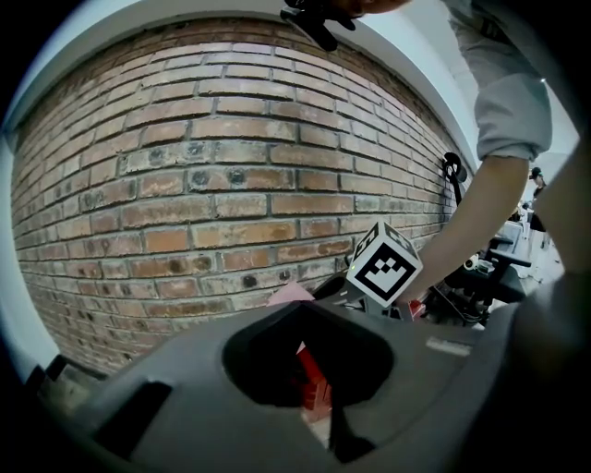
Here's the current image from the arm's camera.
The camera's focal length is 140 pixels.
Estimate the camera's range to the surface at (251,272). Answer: 12.4 inches
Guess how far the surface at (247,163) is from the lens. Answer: 10.7 inches
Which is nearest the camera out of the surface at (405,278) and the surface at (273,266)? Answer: the surface at (405,278)
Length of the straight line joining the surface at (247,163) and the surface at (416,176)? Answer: 27.0 inches
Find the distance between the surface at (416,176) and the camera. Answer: 19.3 inches
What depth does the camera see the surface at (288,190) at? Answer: 12.3 inches
